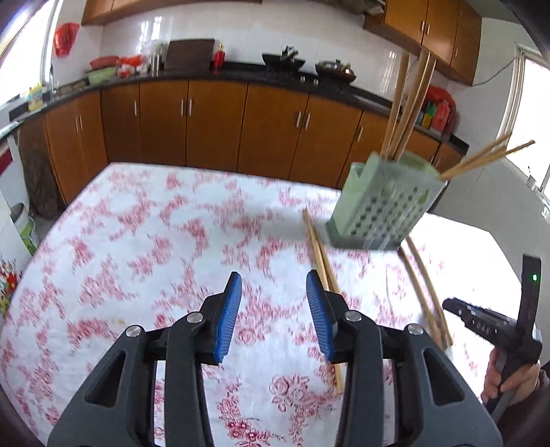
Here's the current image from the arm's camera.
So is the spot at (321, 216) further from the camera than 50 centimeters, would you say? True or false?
False

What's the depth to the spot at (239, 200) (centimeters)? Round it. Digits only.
32

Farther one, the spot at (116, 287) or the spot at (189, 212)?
spot at (189, 212)

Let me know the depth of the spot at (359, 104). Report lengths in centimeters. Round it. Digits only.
113

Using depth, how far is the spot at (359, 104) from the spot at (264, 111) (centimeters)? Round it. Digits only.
61

